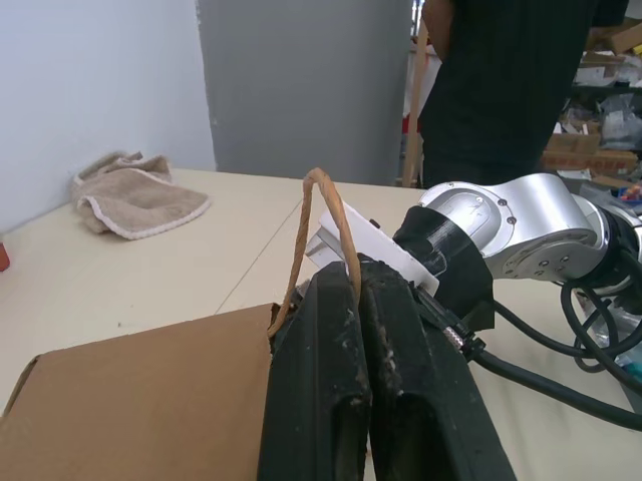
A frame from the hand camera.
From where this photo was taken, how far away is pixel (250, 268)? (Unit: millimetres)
490mm
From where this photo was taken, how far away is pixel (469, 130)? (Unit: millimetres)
896mm
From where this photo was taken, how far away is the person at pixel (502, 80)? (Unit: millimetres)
865mm
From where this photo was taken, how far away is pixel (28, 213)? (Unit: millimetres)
603mm
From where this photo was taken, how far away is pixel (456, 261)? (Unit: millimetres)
203mm
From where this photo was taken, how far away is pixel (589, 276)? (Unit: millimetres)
258mm
